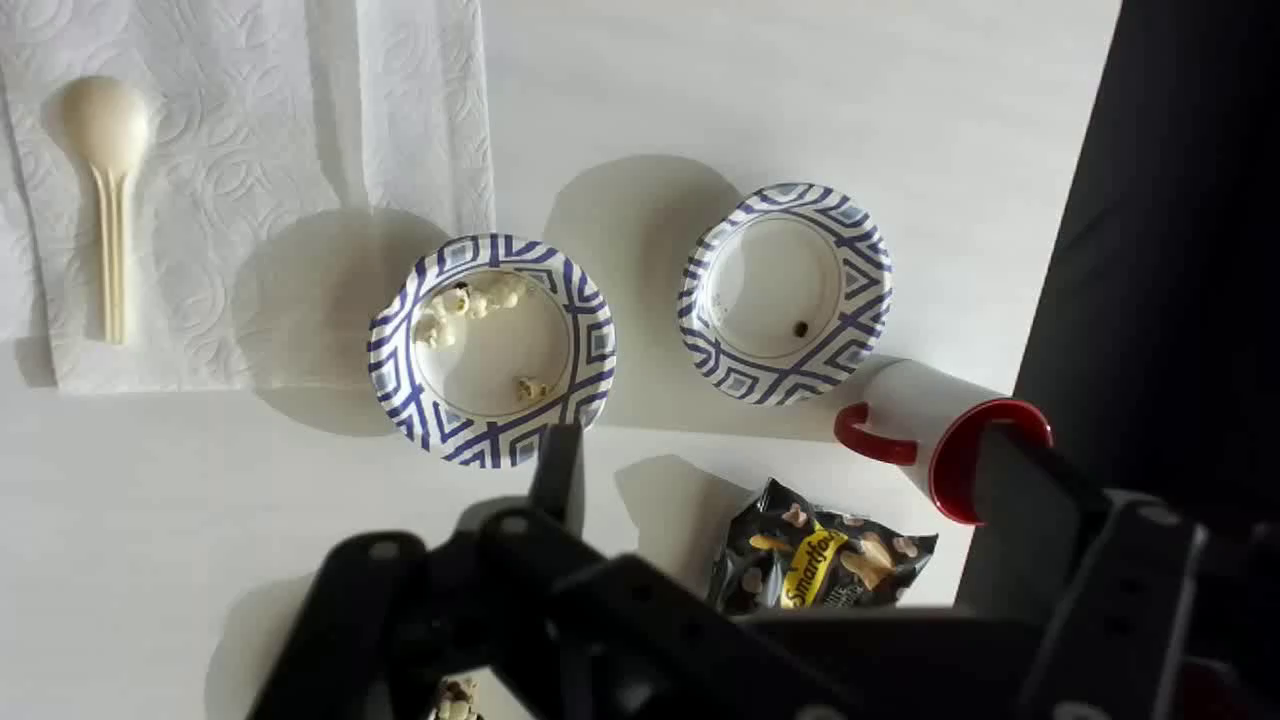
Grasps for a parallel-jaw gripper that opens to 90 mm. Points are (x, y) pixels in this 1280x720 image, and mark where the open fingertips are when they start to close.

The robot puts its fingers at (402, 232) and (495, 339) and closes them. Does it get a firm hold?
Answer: Yes

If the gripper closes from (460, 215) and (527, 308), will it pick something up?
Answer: Yes

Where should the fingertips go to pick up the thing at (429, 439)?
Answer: [[357, 356], [473, 343]]

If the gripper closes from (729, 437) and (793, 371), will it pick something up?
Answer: No

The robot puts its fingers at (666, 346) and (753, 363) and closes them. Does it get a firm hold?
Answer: No

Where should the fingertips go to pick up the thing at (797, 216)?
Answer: [[712, 396], [747, 335]]

